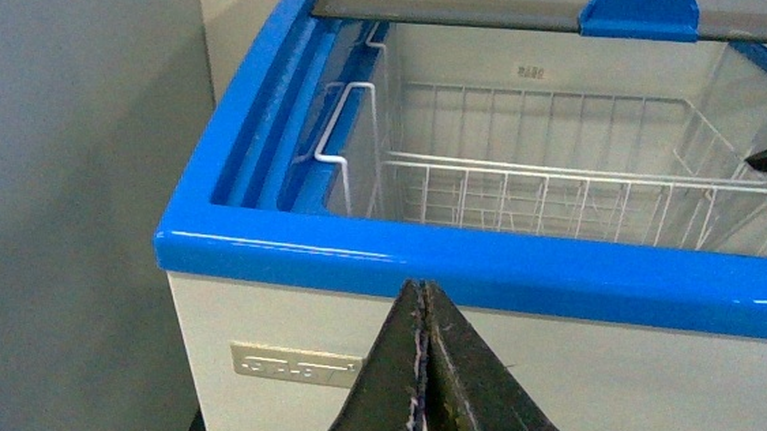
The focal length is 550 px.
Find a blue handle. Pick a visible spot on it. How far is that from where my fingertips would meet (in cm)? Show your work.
Where the fingertips would meet: pixel (416, 300), depth ~ 10.2 cm
Blue handle: pixel (639, 10), depth ~ 37.6 cm
Ahead = object depth - fingertip depth = 37.6 - 10.2 = 27.4 cm
Right of the fingertips ~ 18.0 cm
Down from the fingertips ~ -14.3 cm
Straight-line distance = sqrt(ahead**2 + right**2 + down**2) = sqrt(27.4**2 + 18.0**2 + (-14.3)**2) = 35.8 cm
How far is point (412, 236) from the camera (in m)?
0.241
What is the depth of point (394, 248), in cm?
23.6
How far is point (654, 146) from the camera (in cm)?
74.9
